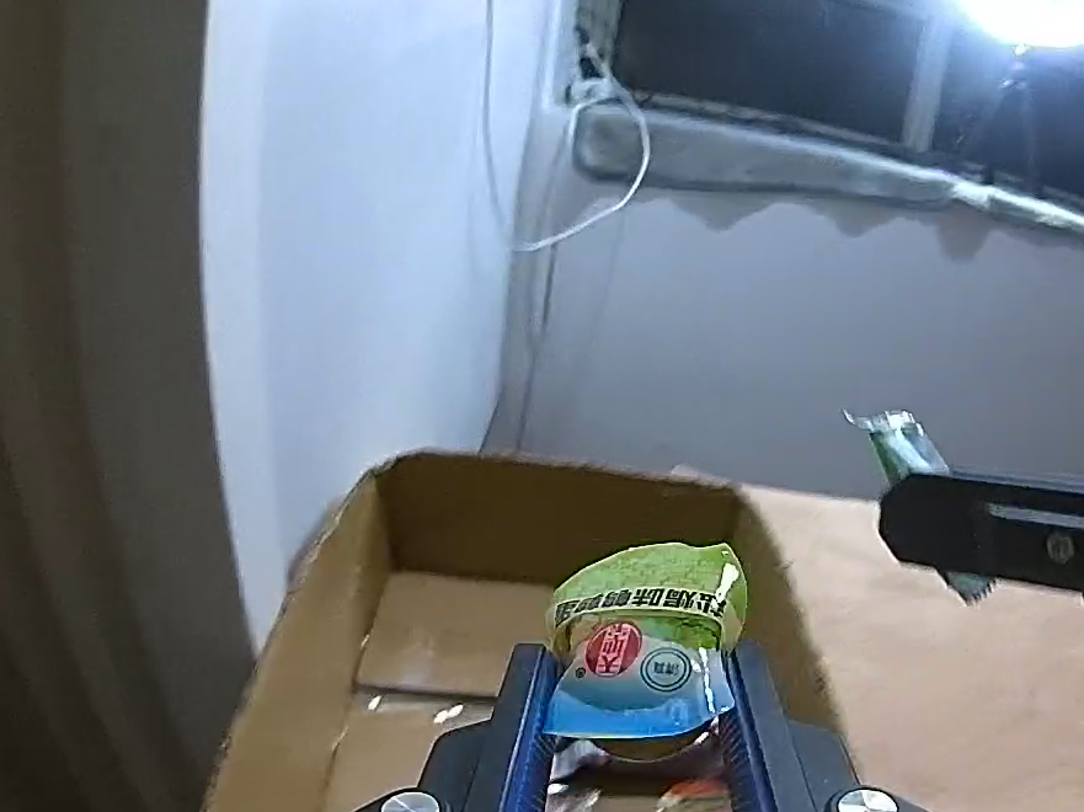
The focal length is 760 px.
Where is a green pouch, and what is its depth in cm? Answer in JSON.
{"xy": [647, 626], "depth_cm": 11.7}
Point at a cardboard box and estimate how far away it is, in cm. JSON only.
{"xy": [309, 639], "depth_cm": 23.1}
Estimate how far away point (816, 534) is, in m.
0.428
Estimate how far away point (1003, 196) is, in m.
0.761
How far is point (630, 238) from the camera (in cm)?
78.5
